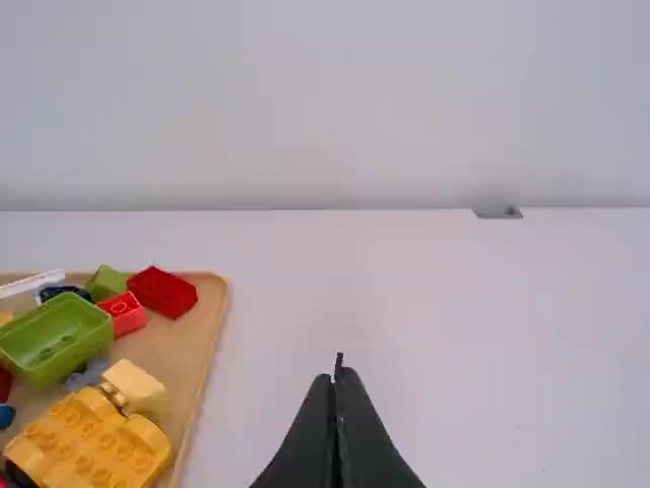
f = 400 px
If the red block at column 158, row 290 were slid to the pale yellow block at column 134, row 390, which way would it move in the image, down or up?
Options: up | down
down
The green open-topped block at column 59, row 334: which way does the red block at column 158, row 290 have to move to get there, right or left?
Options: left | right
left
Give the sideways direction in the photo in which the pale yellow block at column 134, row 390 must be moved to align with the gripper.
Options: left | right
right
